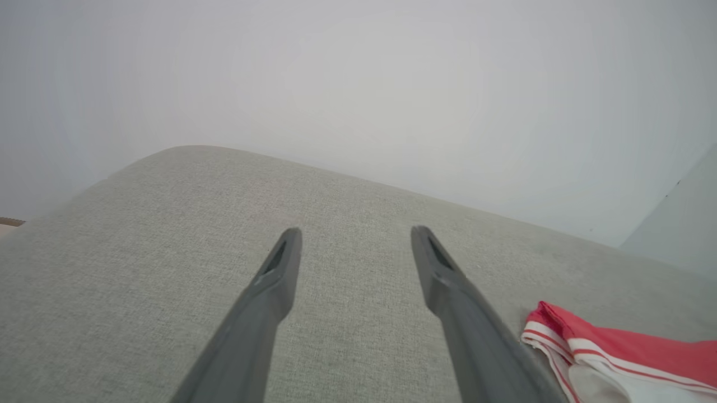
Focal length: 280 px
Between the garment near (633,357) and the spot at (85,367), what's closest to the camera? Looks like the spot at (85,367).
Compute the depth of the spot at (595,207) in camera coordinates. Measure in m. It's about 0.630 m away.
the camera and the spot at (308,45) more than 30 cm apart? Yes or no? Yes
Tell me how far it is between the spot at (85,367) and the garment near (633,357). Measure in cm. ~40.1 cm
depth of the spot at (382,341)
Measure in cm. I'd say 20.3 cm.
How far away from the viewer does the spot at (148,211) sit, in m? The spot at (148,211) sits about 0.282 m away.
